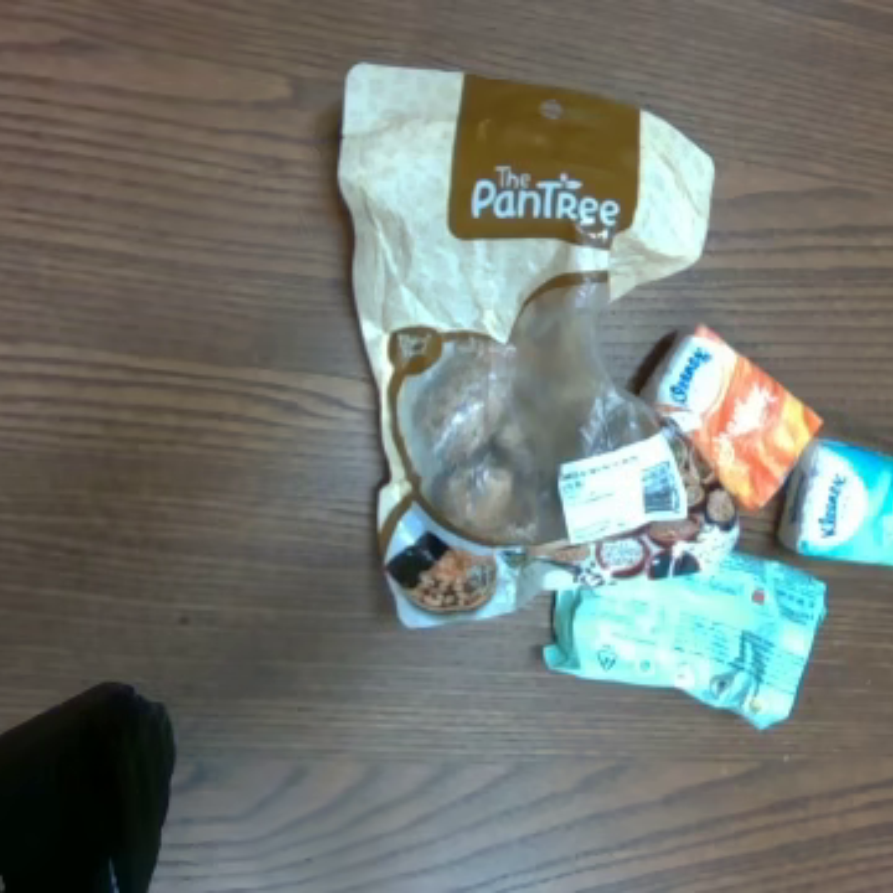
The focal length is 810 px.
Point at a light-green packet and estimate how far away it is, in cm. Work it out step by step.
Position in the image: (703, 633)
Edge pixels: (573, 589), (807, 656)
Size in the image = √((807 - 573)² + (656 - 589)²) = 243 px
True size ≈ 10.6 cm
Depth = focal length · true size / size in the image = 810 · 10.6 / 243 = 35.3 cm
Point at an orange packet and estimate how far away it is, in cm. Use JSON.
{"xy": [720, 398], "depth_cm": 34.7}
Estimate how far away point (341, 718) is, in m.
0.34
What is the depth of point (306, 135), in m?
0.33
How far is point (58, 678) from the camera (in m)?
0.31
